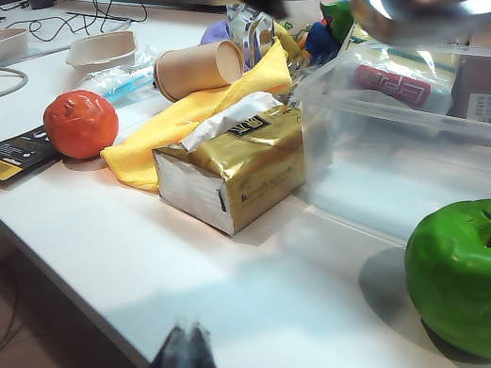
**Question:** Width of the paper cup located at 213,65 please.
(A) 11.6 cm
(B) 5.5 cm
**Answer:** B

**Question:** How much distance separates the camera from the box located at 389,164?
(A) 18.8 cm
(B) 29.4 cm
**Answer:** B

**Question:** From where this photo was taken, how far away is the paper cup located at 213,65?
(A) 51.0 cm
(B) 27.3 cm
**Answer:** A

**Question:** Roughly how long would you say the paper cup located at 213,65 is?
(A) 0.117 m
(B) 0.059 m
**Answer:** A

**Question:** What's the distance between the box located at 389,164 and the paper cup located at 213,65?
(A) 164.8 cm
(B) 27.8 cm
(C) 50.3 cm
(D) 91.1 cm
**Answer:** B

